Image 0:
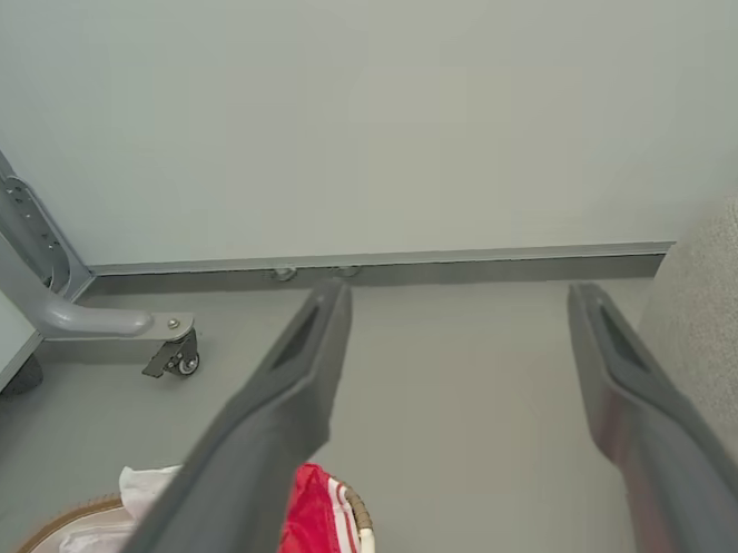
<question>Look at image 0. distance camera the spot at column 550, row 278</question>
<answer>Approximately 0.755 m.</answer>
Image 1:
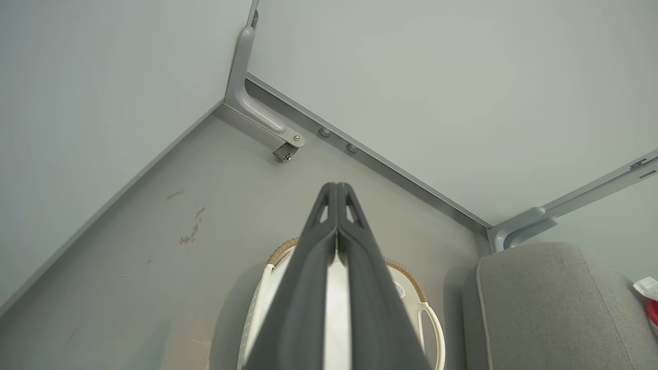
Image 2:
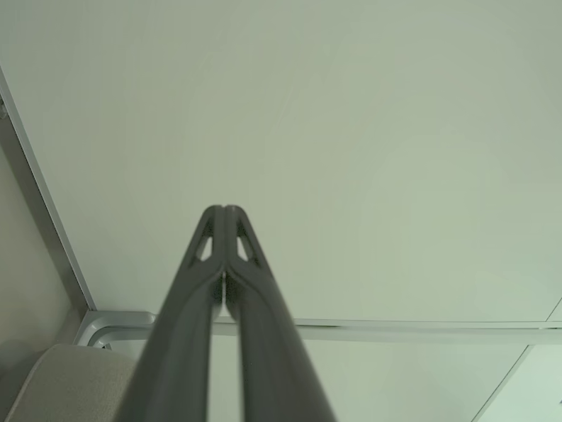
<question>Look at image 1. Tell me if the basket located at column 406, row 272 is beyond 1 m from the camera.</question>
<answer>no</answer>
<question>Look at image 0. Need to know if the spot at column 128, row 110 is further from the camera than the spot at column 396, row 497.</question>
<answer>yes</answer>
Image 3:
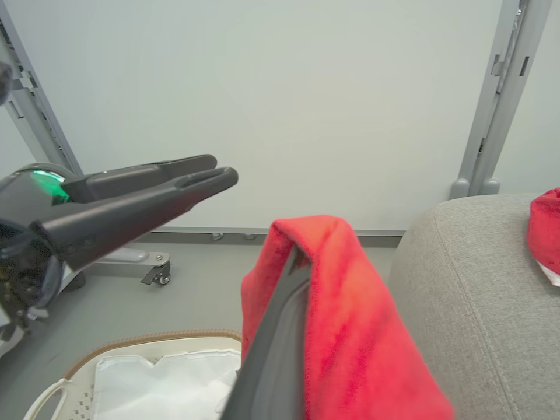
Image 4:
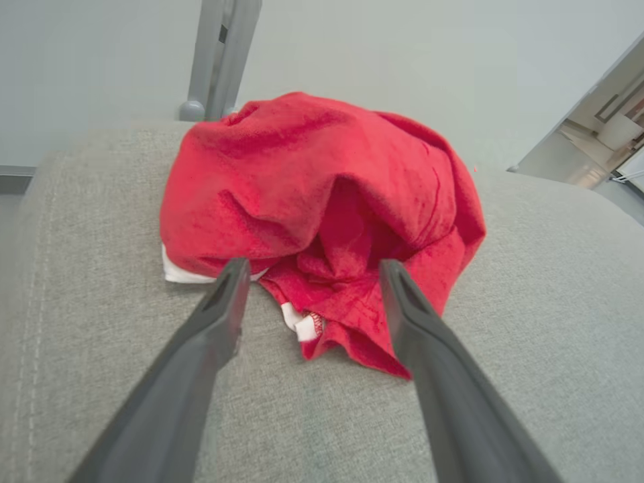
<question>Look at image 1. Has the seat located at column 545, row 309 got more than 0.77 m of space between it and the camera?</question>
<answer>no</answer>
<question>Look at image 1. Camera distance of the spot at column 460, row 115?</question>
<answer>Maybe 0.604 m.</answer>
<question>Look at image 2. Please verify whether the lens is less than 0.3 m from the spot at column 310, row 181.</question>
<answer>no</answer>
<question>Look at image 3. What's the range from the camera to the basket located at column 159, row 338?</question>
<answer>Close to 0.480 m.</answer>
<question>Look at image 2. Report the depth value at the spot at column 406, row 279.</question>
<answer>Maybe 0.792 m.</answer>
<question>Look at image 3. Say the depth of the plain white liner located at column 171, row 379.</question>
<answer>I'd estimate 0.487 m.</answer>
